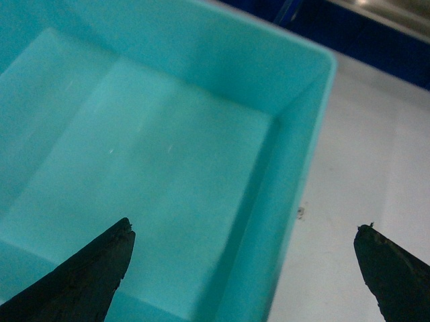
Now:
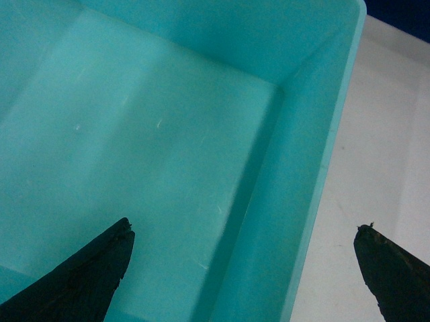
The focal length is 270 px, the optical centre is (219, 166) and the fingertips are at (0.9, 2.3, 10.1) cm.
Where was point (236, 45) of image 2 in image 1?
[240, 85]
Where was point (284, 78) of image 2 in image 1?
[280, 112]
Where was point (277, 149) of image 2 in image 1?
[274, 169]
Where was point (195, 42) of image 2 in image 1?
[204, 82]
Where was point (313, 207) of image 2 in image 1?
[294, 210]
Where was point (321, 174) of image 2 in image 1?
[301, 185]
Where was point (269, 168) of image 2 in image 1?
[267, 184]
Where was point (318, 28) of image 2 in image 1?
[304, 75]
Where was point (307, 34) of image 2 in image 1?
[296, 79]
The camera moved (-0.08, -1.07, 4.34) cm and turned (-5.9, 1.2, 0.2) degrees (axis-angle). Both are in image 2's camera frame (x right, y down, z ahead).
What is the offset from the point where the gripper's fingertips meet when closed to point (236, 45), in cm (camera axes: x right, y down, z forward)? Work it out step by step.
Match in image 1: (240, 85)
Lens distortion: small
Without the rotation = (240, 85) rotated by (5.9, -1.2, -0.2) degrees = (235, 54)
Parallax in y = 54 - 45 = 9 px, too small to triangulate
Estimated depth ≈ 23.1 cm
Right of the camera ≈ 1.5 cm
Down from the camera ≈ -10.5 cm
From the fingertips = (right, down, depth) - fingertips = (1.5, -10.5, 23.1) - (0.9, 2.3, 10.1) = (0.6, -12.8, 13.0) cm
Would closing now pinch that exact spot? no
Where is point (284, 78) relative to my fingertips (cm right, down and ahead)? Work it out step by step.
Match in image 1: (280, 112)
Lens distortion: small
Without the rotation = (280, 112) rotated by (5.9, -1.2, -0.2) degrees = (275, 82)
Parallax in x = 275 - 284 = -9 px, too small to triangulate
Estimated depth ≈ 24.7 cm
Right of the camera = (x - centre x) · depth / focal length = (284 - 219) · 24.7 / 270 = 5.9 cm
Down from the camera = (y - centre y) · depth / focal length = (78 - 166) · 24.7 / 270 = -8.1 cm
From the fingertips = (right, down, depth) - fingertips = (5.9, -8.1, 24.7) - (0.9, 2.3, 10.1) = (5.0, -10.4, 14.6) cm
Would closing now pinch that exact spot? no
